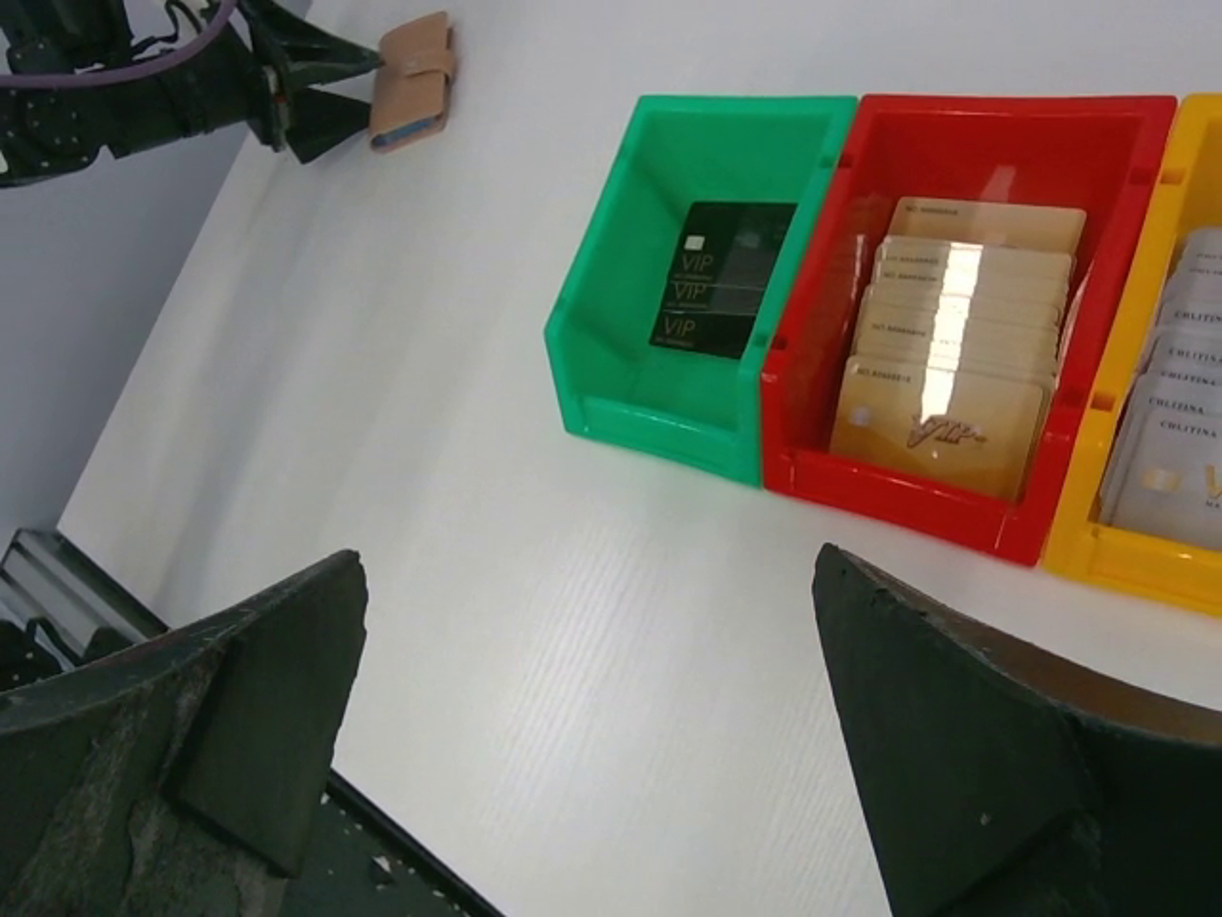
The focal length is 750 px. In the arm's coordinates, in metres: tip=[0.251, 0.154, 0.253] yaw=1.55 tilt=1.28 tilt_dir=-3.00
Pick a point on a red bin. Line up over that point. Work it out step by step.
Red bin: at (917, 503)
Going straight down, the gripper lands at: (834, 671)
Gap right in the image ≈ 0.050 m
Gap up in the image ≈ 0.063 m
Image right, in the arm's axes = (cos(yaw), sin(yaw)) = (cos(1.55), sin(1.55)) = (0.021, 1.000)
Image up, in the arm's axes = (-sin(yaw), cos(yaw)) = (-1.000, 0.021)
Move = gap right · image right + gap up · image up = 0.050 · (0.021, 1.000) + 0.063 · (-1.000, 0.021) = (-0.062, 0.051) m
Target = tip + move = (0.251, 0.154) + (-0.062, 0.051) = (0.189, 0.205) m
Distance to move = √((-0.062)² + 0.051²) = 0.080 m
Lined up before the move (within 0.02 m)? 0.080 ≥ 0.02, so no
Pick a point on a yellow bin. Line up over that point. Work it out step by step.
Yellow bin: at (1127, 564)
Going straight down, the gripper lands at: (834, 671)
Gap right in the image ≈ 0.119 m
Gap up in the image ≈ 0.029 m
Image right, in the arm's axes = (cos(yaw), sin(yaw)) = (cos(1.55), sin(1.55)) = (0.021, 1.000)
Image up, in the arm's axes = (-sin(yaw), cos(yaw)) = (-1.000, 0.021)
Move = gap right · image right + gap up · image up = 0.119 · (0.021, 1.000) + 0.029 · (-1.000, 0.021) = (-0.027, 0.120) m
Target = tip + move = (0.251, 0.154) + (-0.027, 0.120) = (0.224, 0.274) m
Distance to move = √((-0.027)² + 0.120²) = 0.123 m
Lined up before the move (within 0.02 m)? 0.123 ≥ 0.02, so no
